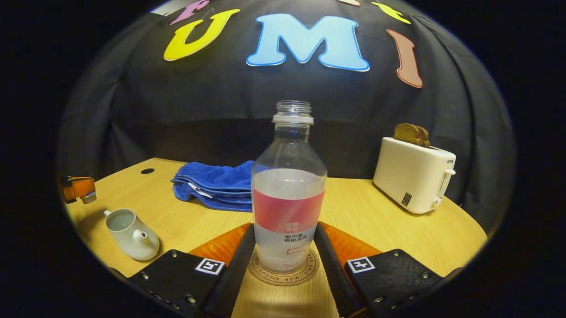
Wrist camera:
| greater camera distance (the spot at (386, 232), the white toaster at pixel (412, 175)) | white toaster at pixel (412, 175) |
| the wooden table at pixel (384, 232) camera depth (centimeters) | 20.9 |
| range to the spot at (298, 55) (centimeters) | 38.6 |
| the spot at (305, 145) observed depth (centimeters) | 11.2 |
| estimated 3D distance, the wooden table at pixel (384, 232) to the spot at (305, 145) (centimeters) | 25.8 |
| closer one (the spot at (392, 244), the spot at (286, 103)) | spot at (286, 103) |
